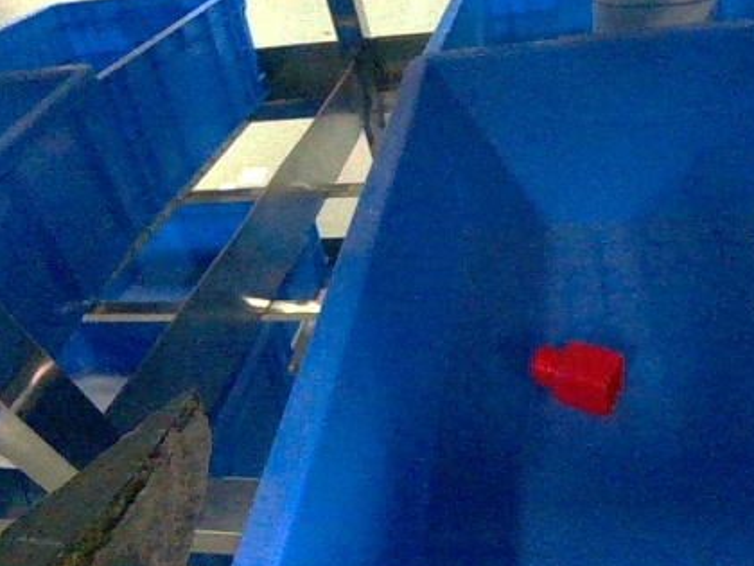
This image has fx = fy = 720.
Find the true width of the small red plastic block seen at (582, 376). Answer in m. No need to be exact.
Approx. 0.04 m
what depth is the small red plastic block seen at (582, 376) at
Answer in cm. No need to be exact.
Approx. 46 cm
